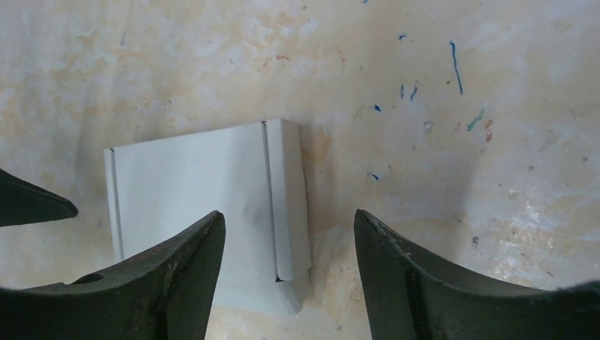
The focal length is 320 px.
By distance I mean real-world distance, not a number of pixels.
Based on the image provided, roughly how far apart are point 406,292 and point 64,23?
1.075ft

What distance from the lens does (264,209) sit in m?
0.158

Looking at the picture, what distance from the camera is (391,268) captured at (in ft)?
0.306

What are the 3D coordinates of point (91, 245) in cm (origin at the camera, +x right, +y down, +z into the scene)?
(-17.2, 6.3, 25.9)

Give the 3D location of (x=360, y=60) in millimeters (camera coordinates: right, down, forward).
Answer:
(31, -56, 162)

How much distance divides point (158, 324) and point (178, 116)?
0.536ft

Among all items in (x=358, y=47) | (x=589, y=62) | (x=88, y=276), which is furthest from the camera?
(x=358, y=47)

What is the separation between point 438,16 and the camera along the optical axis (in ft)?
0.481

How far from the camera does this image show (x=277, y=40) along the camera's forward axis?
0.595ft

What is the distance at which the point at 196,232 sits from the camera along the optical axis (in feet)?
0.361

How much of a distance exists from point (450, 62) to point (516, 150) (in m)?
0.048

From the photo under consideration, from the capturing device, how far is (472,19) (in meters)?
0.141

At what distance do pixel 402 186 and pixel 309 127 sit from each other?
0.058 meters

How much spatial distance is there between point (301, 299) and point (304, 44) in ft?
0.452

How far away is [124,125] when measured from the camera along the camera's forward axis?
237mm

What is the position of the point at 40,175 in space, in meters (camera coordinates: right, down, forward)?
(-0.238, 0.005, 0.287)

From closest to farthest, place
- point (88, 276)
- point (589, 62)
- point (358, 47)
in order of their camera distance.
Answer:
1. point (88, 276)
2. point (589, 62)
3. point (358, 47)

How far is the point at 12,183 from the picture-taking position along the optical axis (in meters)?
0.203

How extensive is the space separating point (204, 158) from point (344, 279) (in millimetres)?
99

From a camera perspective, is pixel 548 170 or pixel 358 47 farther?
pixel 358 47

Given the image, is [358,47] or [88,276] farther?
[358,47]

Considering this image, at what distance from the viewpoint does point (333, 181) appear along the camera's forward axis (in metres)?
0.170

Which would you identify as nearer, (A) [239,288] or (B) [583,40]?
(B) [583,40]
